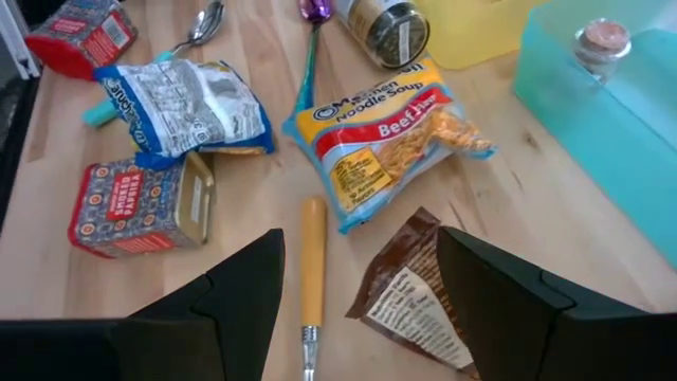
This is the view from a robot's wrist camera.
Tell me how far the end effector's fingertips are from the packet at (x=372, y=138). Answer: About 14.2 cm.
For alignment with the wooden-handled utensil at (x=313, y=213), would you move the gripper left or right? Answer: Pretty sure it's left.
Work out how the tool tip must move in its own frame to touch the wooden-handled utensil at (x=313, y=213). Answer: Shift 2.8 cm to the left, 5.5 cm down and 14.5 cm forward.
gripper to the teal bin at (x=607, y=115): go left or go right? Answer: From what I can see, right.
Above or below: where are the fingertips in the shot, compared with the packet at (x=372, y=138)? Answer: In the shot, the fingertips are below the packet at (x=372, y=138).
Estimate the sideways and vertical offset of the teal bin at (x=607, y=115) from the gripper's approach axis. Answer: To center the teal bin at (x=607, y=115) on the tool axis, the gripper moves 16.4 cm to the right and 2.2 cm up.
